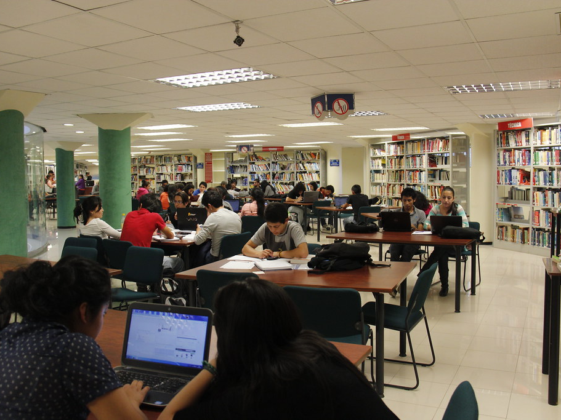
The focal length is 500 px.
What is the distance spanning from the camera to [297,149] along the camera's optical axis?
1971 cm

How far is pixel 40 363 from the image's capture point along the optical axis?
4.43ft

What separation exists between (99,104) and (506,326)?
6359 millimetres

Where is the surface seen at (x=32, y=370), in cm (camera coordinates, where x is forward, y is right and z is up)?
(134, -66, -43)

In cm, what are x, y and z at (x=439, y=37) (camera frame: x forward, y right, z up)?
(412, 131, 142)

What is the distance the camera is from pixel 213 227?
19.0 ft

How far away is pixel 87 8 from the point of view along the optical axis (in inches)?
133

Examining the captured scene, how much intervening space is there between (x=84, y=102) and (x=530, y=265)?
24.7 feet

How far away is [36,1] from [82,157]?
88.0ft

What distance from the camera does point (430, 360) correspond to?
4.12 m

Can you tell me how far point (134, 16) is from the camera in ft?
11.7

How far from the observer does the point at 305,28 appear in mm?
3865

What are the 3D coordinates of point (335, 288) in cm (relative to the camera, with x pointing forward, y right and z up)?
(321, 35, -50)

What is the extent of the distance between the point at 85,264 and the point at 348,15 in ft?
9.09

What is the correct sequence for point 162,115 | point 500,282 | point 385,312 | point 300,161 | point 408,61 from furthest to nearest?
point 300,161, point 162,115, point 500,282, point 408,61, point 385,312

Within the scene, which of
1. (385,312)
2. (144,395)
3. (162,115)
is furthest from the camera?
(162,115)

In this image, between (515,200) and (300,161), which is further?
(300,161)

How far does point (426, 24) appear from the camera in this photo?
3.78 meters

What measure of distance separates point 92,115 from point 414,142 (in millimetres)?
8046

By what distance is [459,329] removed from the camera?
490 cm

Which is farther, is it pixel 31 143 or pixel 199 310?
pixel 31 143

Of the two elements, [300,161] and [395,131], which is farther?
[300,161]

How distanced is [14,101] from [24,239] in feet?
6.17
